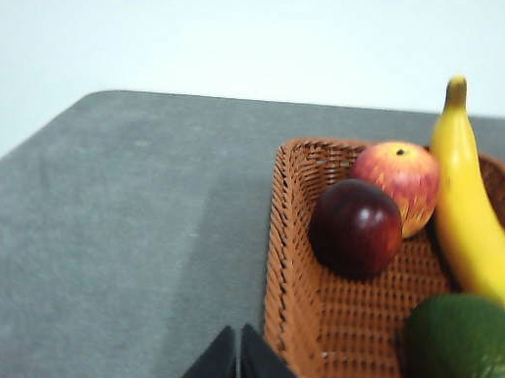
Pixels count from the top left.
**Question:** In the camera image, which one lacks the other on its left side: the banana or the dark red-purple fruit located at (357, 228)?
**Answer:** the dark red-purple fruit

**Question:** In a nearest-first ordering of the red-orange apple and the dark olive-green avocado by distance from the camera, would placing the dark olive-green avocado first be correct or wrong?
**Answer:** correct

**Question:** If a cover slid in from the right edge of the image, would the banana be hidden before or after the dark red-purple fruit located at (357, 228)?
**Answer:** before

